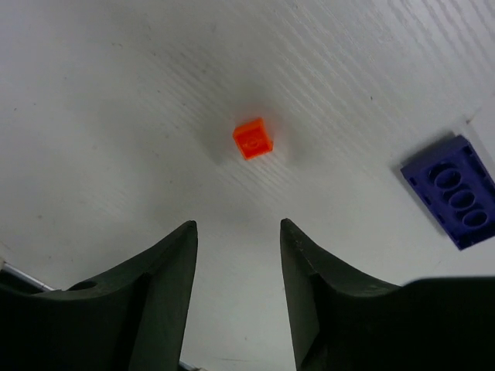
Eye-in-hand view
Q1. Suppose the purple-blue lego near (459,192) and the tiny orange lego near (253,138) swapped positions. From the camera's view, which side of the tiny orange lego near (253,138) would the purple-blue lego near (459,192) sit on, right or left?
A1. Left

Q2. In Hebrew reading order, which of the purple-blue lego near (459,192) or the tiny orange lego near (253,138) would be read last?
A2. The tiny orange lego

